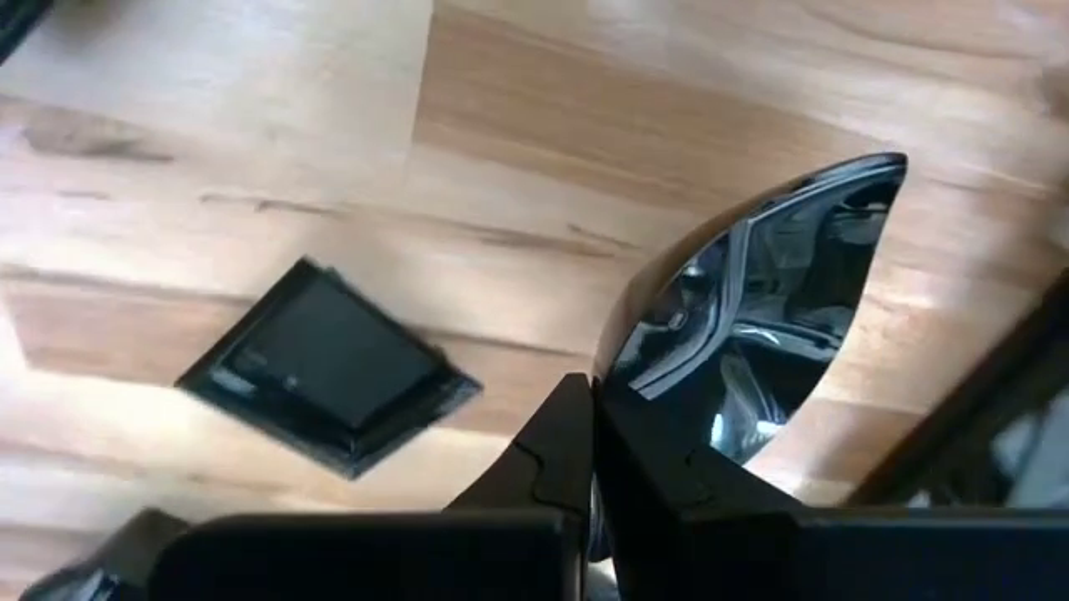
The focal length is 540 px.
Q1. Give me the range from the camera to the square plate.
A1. 16.8 centimeters.

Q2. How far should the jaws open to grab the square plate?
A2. 6.5 centimeters.

